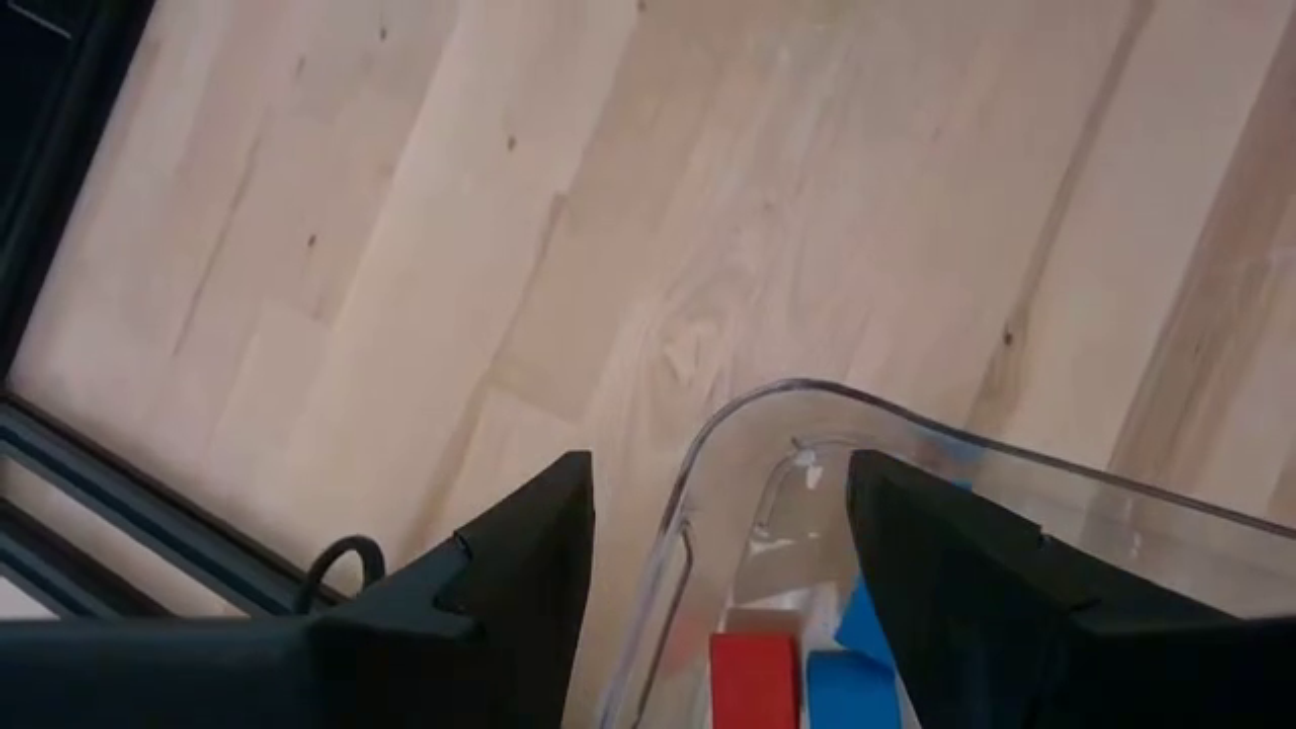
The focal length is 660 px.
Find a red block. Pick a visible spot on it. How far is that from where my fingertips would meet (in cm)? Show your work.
Where the fingertips would meet: at (714, 487), depth ≈ 11.0 cm
Red block: at (754, 659), depth ≈ 22.7 cm
Forward = object depth − fingertip depth = 22.7 − 11.0 = 11.7 cm
Right of the fingertips ≈ 2.5 cm
Down from the fingertips ≈ 8.0 cm
Total distance = √(forward² + right² + down²) = √(11.7² + 2.5² + 8.0²) = 14.4 cm
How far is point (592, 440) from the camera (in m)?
0.28
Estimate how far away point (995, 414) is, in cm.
24.0
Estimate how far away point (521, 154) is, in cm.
30.3
